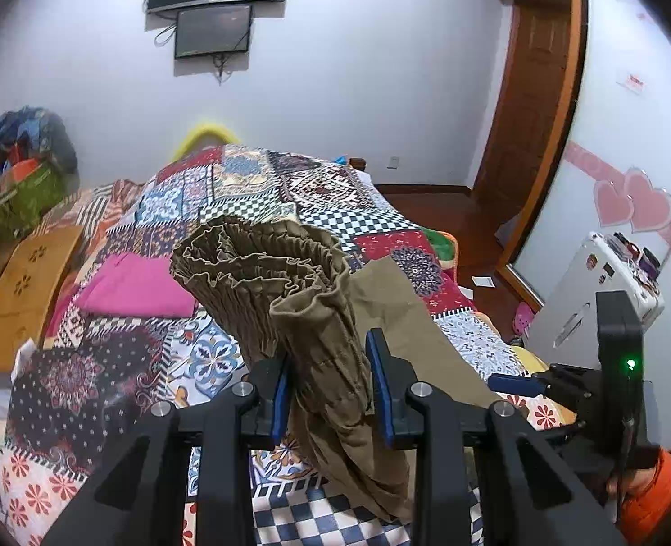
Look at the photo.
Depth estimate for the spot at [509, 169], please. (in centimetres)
Somewhere near 168.0 centimetres.
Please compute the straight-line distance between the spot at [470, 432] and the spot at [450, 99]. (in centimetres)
Roughly 215.0 centimetres in a straight line.
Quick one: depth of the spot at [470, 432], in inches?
2.4 inches, roughly.
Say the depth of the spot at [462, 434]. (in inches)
Approximately 2.5 inches.
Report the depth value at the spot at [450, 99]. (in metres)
The camera is 1.587 metres from the spot at [450, 99].
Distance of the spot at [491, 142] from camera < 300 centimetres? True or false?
true
